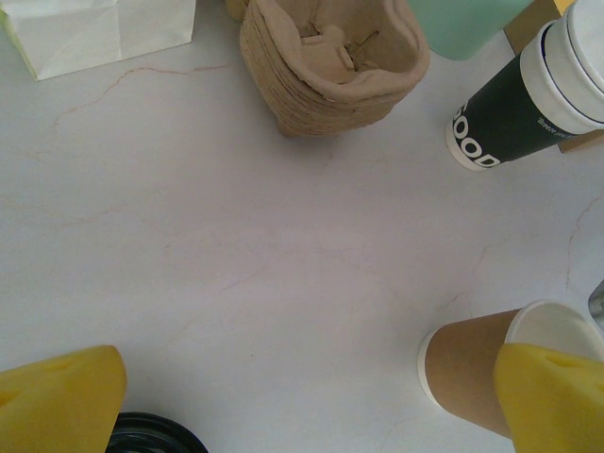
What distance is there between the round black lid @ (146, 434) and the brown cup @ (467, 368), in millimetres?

approximately 183 mm

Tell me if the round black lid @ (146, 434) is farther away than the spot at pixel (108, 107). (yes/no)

no

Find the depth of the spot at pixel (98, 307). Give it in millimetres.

approximately 214 mm

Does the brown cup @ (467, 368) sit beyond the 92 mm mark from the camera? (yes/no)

yes

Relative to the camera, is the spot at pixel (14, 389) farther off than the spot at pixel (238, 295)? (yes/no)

no

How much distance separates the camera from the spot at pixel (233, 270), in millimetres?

approximately 247 mm

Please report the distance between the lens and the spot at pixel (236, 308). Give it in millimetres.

approximately 241 mm

